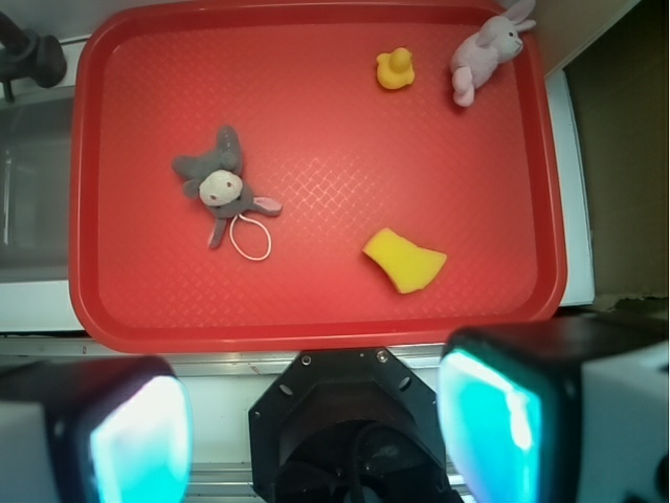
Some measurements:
[request] Depth to point column 198, row 75, please.
A) 7.0 inches
B) 11.4 inches
C) 2.6 inches
D) 4.3 inches
[reply] B
[request] the depth at point column 482, row 53?
A) 7.0 inches
B) 10.7 inches
[reply] B
[request] What is the distance between the tray at column 304, row 157 and point column 198, row 75, measured point to point?
A) 4.6 inches
B) 3.0 inches
[reply] A
[request] What's the camera depth reading for the tray at column 304, row 157?
A) 11.3 inches
B) 7.2 inches
[reply] A
